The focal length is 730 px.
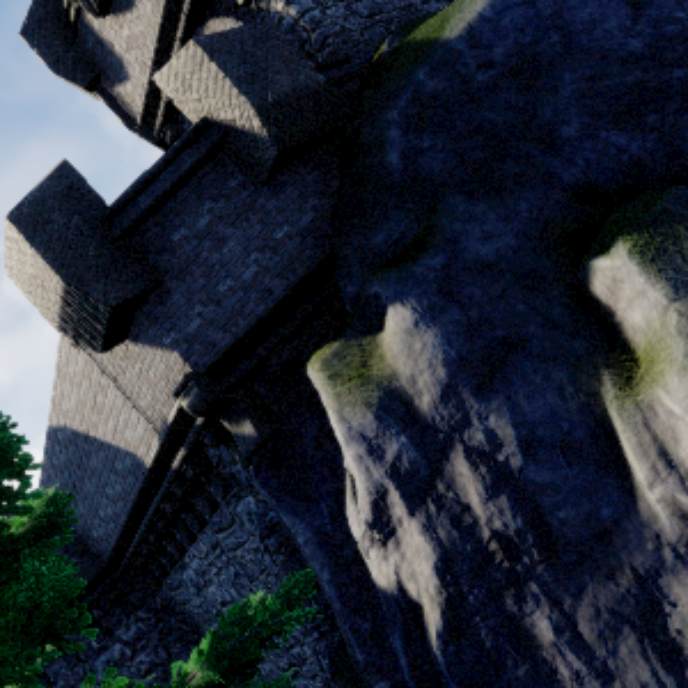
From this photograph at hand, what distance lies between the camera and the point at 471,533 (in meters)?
7.26

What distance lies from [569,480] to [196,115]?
729cm

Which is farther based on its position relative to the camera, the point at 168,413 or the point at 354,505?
the point at 168,413

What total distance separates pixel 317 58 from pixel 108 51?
5.34 meters

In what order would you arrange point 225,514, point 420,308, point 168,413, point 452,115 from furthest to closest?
point 225,514 → point 168,413 → point 452,115 → point 420,308

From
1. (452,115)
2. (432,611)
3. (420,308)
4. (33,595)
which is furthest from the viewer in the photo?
(452,115)

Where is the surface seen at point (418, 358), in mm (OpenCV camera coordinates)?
(864, 174, 8032)

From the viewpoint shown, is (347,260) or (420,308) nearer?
(420,308)

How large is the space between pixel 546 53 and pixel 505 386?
15.7 feet

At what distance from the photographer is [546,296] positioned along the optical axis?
296 inches

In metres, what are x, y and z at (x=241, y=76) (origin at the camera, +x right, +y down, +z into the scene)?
(-1.23, -3.46, 9.97)

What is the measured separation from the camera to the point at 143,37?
1476cm

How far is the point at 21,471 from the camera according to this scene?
6993 millimetres

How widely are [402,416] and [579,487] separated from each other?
2.14 meters

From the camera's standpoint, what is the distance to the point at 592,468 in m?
6.69

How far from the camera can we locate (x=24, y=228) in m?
10.5

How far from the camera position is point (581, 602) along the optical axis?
648 centimetres

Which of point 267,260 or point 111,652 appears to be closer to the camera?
point 267,260

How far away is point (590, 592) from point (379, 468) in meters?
2.63

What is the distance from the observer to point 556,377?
7123mm

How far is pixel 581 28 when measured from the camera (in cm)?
927

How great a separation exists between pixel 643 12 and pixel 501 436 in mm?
5991

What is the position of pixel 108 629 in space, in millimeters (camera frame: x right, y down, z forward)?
(-5734, 7257, 19715)
